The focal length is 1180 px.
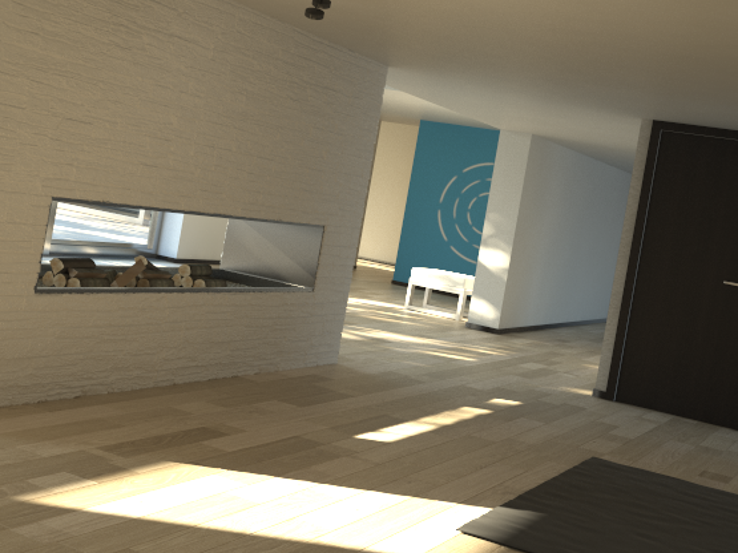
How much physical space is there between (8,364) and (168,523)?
1441 millimetres

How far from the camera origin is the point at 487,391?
7.67 metres

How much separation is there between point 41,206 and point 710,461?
12.7 ft

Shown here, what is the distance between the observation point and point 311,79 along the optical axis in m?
6.66

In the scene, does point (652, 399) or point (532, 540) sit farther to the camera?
point (652, 399)

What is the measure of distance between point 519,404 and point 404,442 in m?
1.91

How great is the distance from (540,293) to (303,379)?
610 cm

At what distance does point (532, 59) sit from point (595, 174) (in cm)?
783

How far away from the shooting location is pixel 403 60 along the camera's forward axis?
23.3 ft

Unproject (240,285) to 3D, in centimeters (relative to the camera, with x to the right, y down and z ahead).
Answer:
(-80, 5, 733)

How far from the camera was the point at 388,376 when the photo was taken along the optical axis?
7535mm

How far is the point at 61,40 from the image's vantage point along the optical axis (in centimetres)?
470

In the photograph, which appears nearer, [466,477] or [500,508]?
[500,508]

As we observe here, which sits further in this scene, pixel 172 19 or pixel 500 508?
pixel 172 19

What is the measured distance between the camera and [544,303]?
12744 mm

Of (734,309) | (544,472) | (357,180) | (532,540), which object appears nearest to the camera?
(532,540)

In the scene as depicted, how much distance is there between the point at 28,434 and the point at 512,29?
106 inches

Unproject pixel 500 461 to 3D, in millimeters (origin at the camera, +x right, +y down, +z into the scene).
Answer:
(606, 852, 5567)

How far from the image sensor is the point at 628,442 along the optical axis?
675cm

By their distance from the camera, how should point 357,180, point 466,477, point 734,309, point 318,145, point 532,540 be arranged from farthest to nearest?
point 734,309, point 357,180, point 318,145, point 466,477, point 532,540

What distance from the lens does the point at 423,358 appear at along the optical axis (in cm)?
874

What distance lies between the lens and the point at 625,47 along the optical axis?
5.22 meters

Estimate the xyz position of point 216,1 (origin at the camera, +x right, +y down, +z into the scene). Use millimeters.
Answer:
(-744, -1337, 5640)
